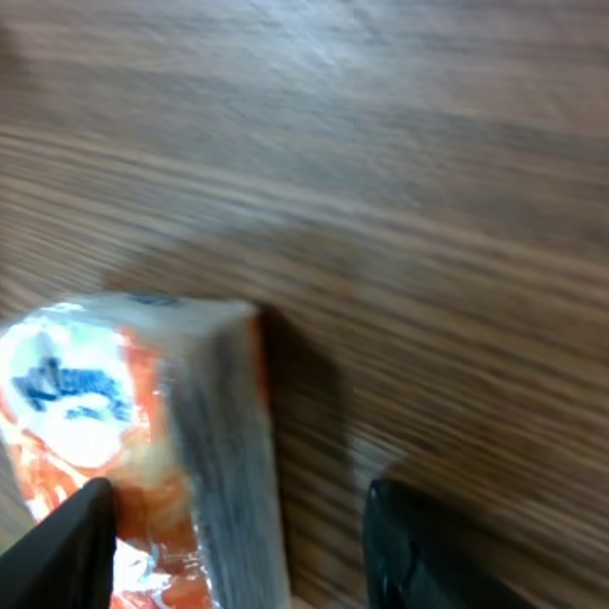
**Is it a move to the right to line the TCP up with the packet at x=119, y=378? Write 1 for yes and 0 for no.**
0

